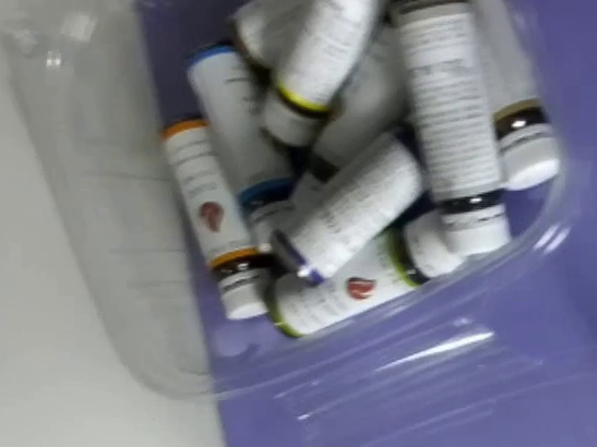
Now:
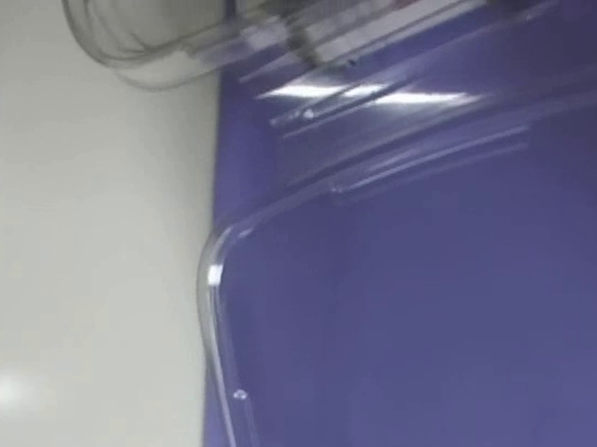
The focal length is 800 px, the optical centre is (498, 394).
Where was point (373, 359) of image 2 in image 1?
out of view
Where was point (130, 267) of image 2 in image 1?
out of view
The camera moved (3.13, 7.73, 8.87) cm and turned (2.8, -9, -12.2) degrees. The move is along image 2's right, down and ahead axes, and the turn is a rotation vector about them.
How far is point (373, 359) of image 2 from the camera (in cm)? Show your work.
Same point in image 1: out of view, so can't triangulate
Depth ≈ 23.6 cm
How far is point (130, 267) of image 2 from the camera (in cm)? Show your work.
Same point in image 1: out of view, so can't triangulate
Depth ≈ 29.2 cm
